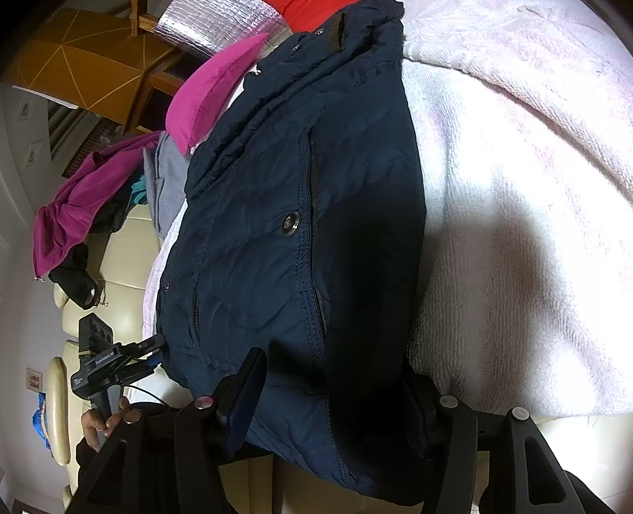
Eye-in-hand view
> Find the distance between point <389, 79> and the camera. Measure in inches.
6 in.
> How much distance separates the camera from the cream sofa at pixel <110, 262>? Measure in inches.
27 in.
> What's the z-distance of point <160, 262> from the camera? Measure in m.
0.71 m.
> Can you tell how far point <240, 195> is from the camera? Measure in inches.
9 in.
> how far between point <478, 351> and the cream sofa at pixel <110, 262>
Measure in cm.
100 cm.
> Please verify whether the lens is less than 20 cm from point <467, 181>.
Yes.
